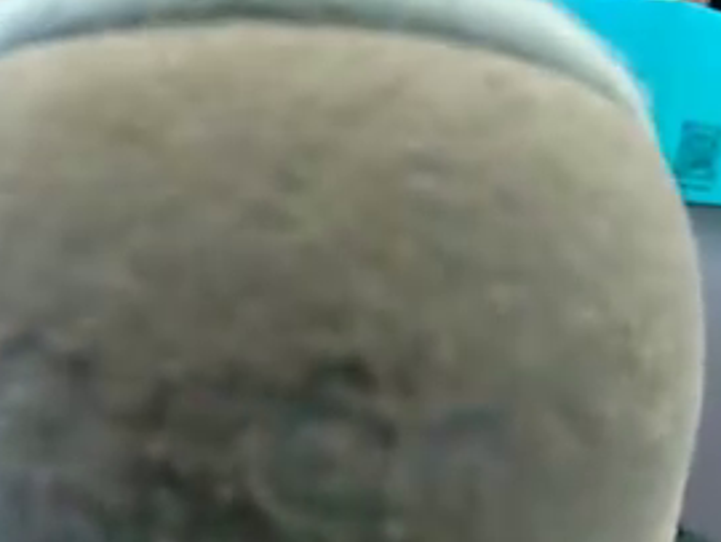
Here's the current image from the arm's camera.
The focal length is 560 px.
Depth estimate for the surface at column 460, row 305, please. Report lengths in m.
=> The surface at column 460, row 305 lies at roughly 0.037 m from the camera.
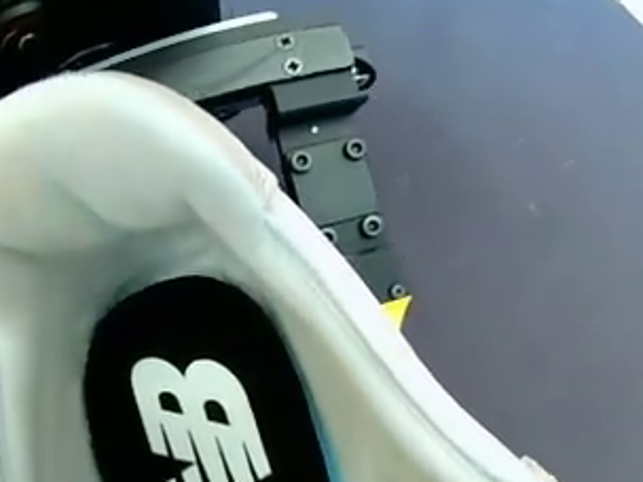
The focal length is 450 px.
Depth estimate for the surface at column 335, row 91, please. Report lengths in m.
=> The surface at column 335, row 91 lies at roughly 0.104 m from the camera.
